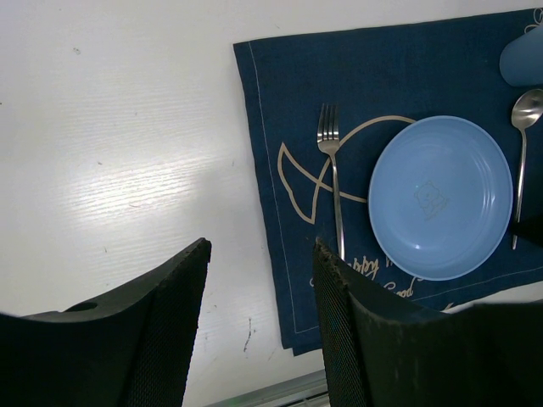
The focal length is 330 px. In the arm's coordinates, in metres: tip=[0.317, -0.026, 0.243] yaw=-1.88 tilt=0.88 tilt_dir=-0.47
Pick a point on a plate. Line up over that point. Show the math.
Plate: at (439, 198)
Going straight down, the gripper lands at: (226, 218)
Offset right in the picture ≈ 0.269 m
Offset up in the picture ≈ 0.024 m
Picture right, in the arm's axes = (cos(yaw), sin(yaw)) = (cos(-1.88), sin(-1.88)) = (-0.304, -0.953)
Picture up, in the arm's axes = (-sin(yaw), cos(yaw)) = (0.953, -0.304)
Move = offset right × picture right + offset up × picture up = 0.269 × (-0.304, -0.953) + 0.024 × (0.953, -0.304) = (-0.059, -0.264) m
Target = tip + move = (0.317, -0.026) + (-0.059, -0.264) = (0.258, -0.290) m
Distance to move = √((-0.059)² + (-0.264)²) = 0.271 m
Lined up to begin with (within 0.02 m)? 0.271 ≥ 0.02, so no
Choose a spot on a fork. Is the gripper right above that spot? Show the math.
Fork: at (328, 127)
Going straight down, the gripper lands at: (226, 218)
Offset right in the picture ≈ 0.116 m
Offset up in the picture ≈ 0.105 m
Picture right, in the arm's axes = (cos(yaw), sin(yaw)) = (cos(-1.88), sin(-1.88)) = (-0.304, -0.953)
Picture up, in the arm's axes = (-sin(yaw), cos(yaw)) = (0.953, -0.304)
Move = offset right × picture right + offset up × picture up = 0.116 × (-0.304, -0.953) + 0.105 × (0.953, -0.304) = (0.065, -0.142) m
Target = tip + move = (0.317, -0.026) + (0.065, -0.142) = (0.382, -0.168) m
Distance to move = √(0.065² + (-0.142)²) = 0.156 m
Lined up (within 0.02 m)? 0.156 ≥ 0.02, so no
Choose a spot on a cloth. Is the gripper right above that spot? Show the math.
Cloth: at (389, 76)
Going straight down, the gripper lands at: (226, 218)
Offset right in the picture ≈ 0.192 m
Offset up in the picture ≈ 0.171 m
Picture right, in the arm's axes = (cos(yaw), sin(yaw)) = (cos(-1.88), sin(-1.88)) = (-0.304, -0.953)
Picture up, in the arm's axes = (-sin(yaw), cos(yaw)) = (0.953, -0.304)
Move = offset right × picture right + offset up × picture up = 0.192 × (-0.304, -0.953) + 0.171 × (0.953, -0.304) = (0.105, -0.235) m
Target = tip + move = (0.317, -0.026) + (0.105, -0.235) = (0.422, -0.261) m
Distance to move = √(0.105² + (-0.235)²) = 0.257 m
Lined up (within 0.02 m)? 0.257 ≥ 0.02, so no
